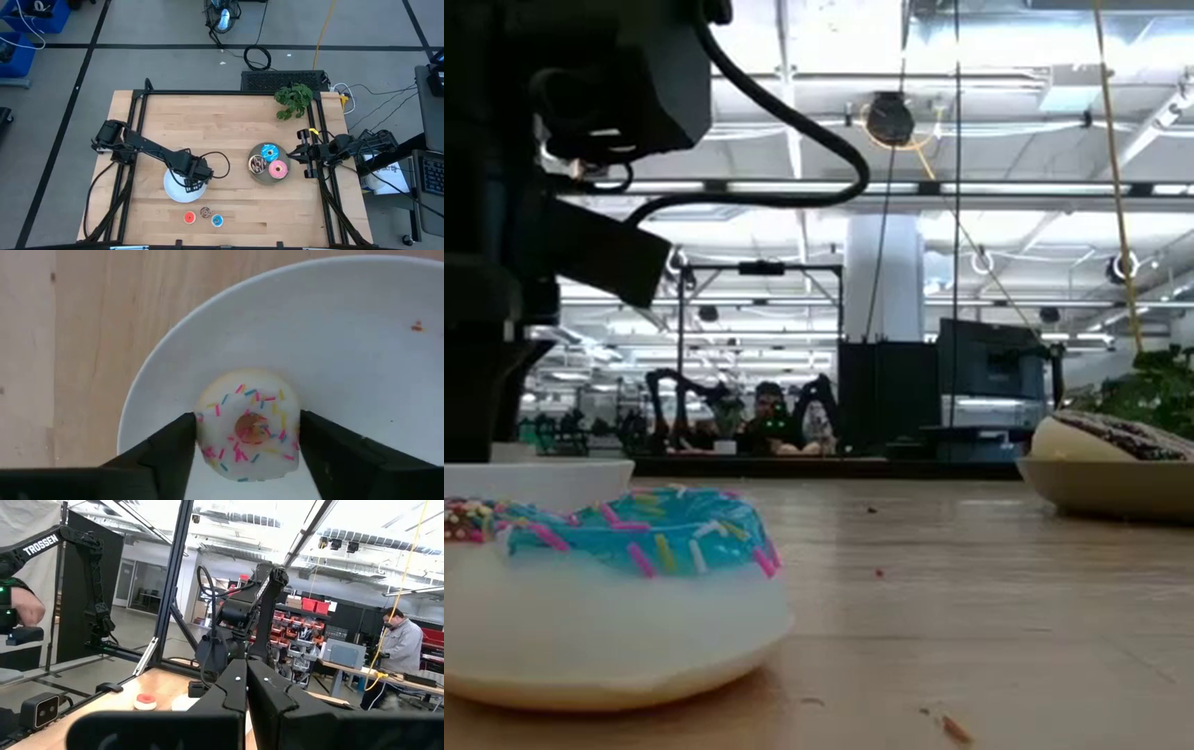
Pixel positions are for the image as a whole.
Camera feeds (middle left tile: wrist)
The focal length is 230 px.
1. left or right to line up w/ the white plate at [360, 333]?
Right, no doubt.
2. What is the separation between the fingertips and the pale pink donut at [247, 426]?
Around 0.7 inches, I'd say.
